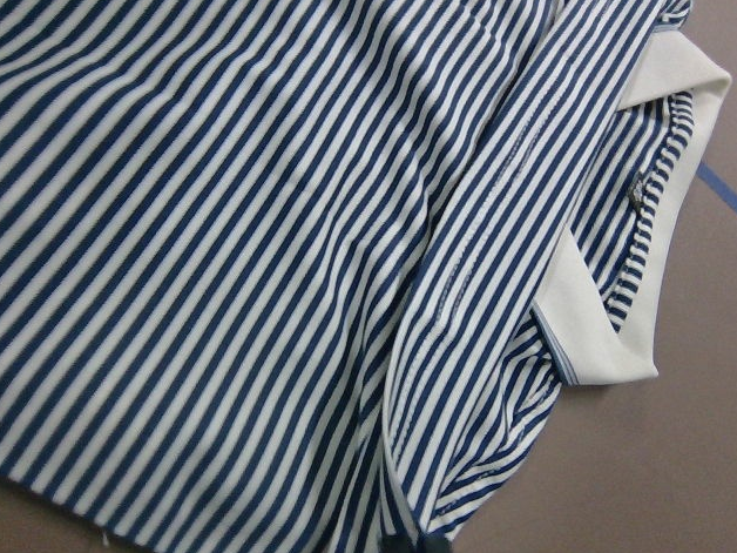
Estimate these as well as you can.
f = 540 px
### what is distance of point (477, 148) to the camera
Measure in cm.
approx. 22.0 cm

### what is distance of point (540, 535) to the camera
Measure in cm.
approx. 21.3 cm

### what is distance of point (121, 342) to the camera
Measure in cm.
approx. 16.3 cm

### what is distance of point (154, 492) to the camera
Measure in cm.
approx. 16.3 cm

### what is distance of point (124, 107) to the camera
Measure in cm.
approx. 16.8 cm

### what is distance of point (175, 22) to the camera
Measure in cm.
approx. 18.6 cm

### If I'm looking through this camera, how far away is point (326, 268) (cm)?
approx. 19.1 cm

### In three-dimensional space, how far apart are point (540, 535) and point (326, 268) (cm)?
approx. 13.5 cm

